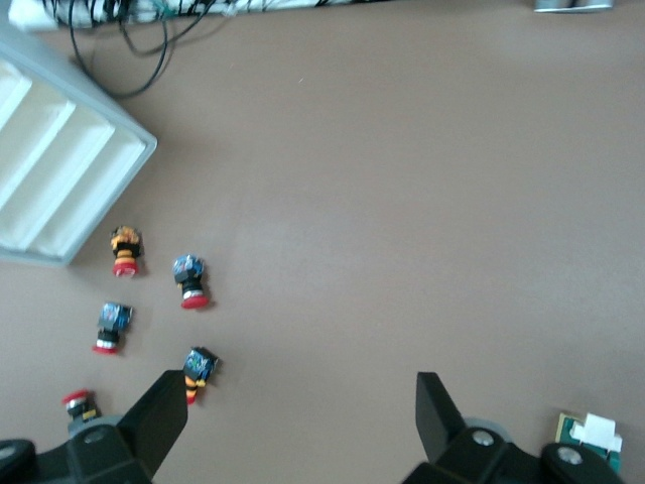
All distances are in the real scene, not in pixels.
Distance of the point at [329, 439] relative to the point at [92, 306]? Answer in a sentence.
I'd say 45.8 centimeters.
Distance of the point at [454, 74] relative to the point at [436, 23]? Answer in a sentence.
I'd say 8.6 centimeters.
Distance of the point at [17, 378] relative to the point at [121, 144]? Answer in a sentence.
I'd say 45.4 centimeters.
